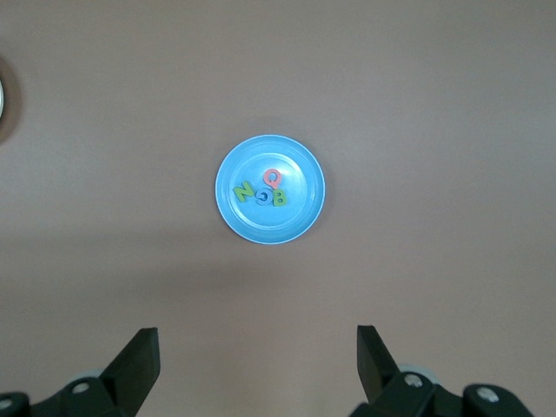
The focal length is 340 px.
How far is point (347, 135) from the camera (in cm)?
62.0
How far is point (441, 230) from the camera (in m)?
0.637
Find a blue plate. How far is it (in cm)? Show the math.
Position in the image: (269, 178)
Edges: (215, 189), (324, 189)
Span in the image = 324 - 215 = 109 px
Real span ≈ 19.6 cm
Depth = focal length * real span / span in the image = 340 * 19.6 / 109 = 61.1 cm
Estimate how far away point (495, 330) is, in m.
0.655
